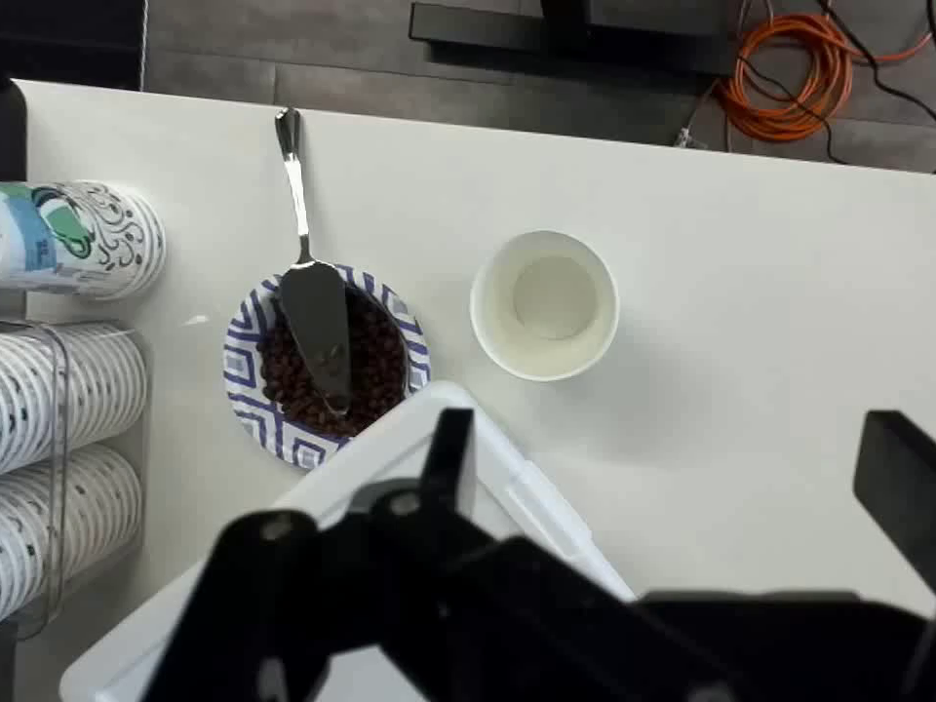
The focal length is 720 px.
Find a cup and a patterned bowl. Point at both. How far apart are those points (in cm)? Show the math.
Cup: at (50, 237), depth ~ 44.6 cm
Patterned bowl: at (288, 440), depth ~ 52.4 cm
Offset across the image ~ 18.2 cm
Depth offset = 52.4 - 44.6 = 7.8 cm
Distance = sqrt(offset across the image**2 + depth offset**2) = sqrt(18.2**2 + 7.8**2) = 19.8 cm
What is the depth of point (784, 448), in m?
0.52
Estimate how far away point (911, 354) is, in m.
0.50
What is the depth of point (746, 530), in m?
0.53
